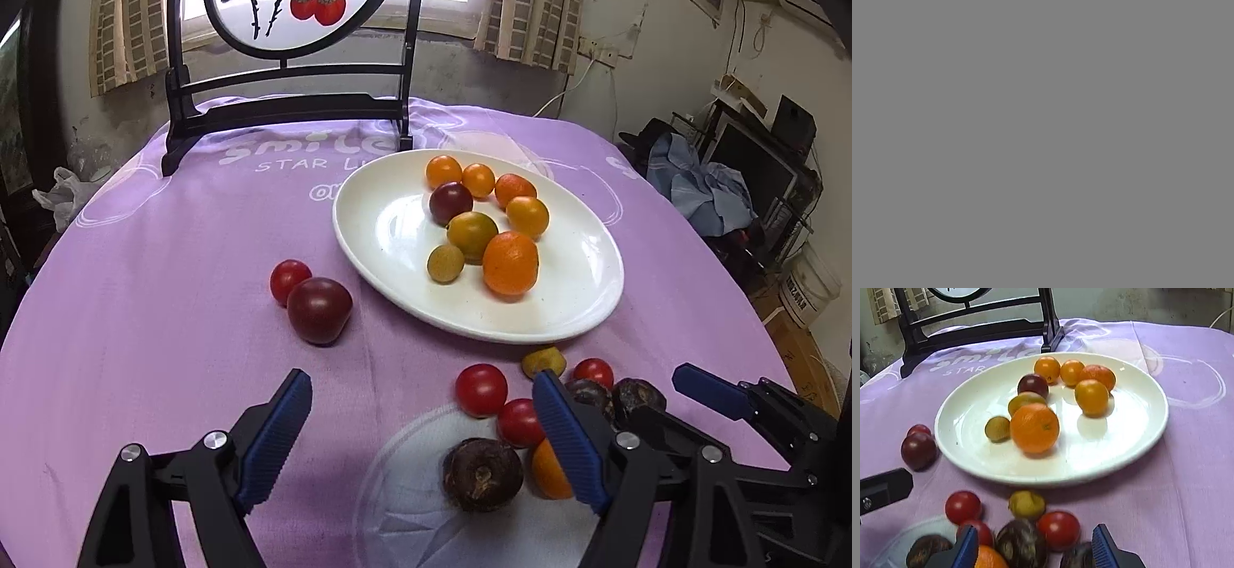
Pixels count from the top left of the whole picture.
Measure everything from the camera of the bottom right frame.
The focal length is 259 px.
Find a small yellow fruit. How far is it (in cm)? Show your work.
Location: (1026, 504)
Opposite edges: (1008, 501), (1045, 508)
Apparent size = sqrt((1045 - 1008)**2 + (508 - 501)**2) = 38 px
Actual size ~ 2.9 cm
Distance = focal length * actual size / apparent size = 259 * 2.9 / 38 = 19.8 cm
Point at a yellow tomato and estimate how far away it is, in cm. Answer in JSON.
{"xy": [1092, 397], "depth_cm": 26.3}
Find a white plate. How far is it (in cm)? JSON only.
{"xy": [1136, 431], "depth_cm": 24.8}
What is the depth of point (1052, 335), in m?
0.452
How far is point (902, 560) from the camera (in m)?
0.191
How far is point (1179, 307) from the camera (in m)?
0.798
